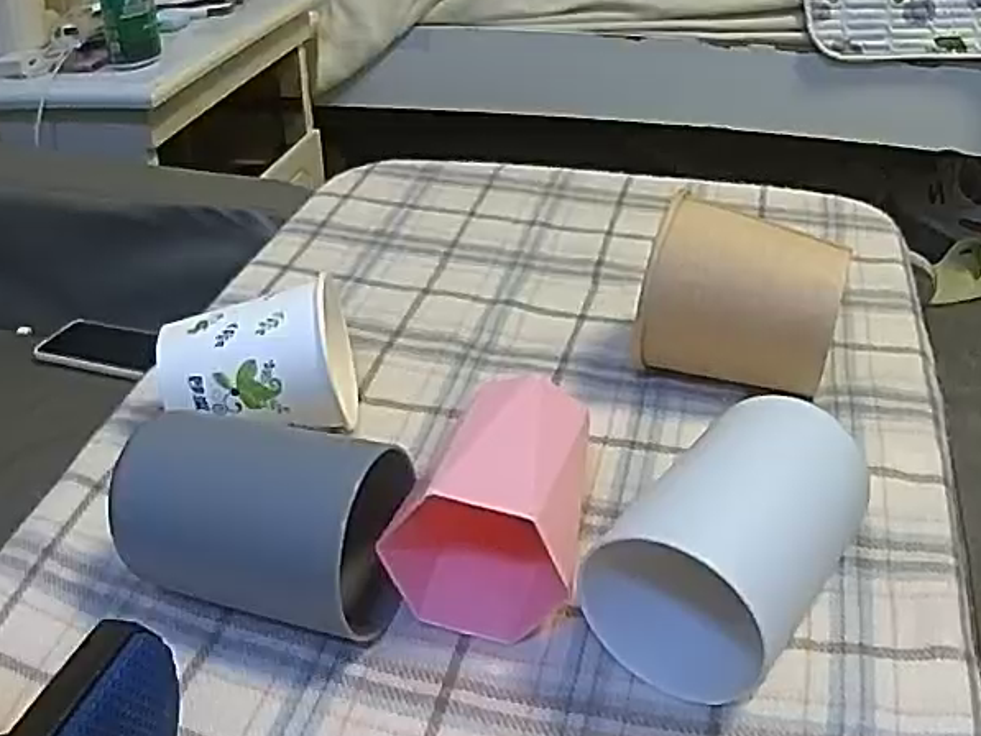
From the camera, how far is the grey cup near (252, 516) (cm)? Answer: about 32.4 cm
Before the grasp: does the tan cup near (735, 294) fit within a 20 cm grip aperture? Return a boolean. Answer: true
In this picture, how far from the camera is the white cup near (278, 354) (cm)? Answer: about 41.8 cm
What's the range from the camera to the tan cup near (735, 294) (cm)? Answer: about 45.1 cm
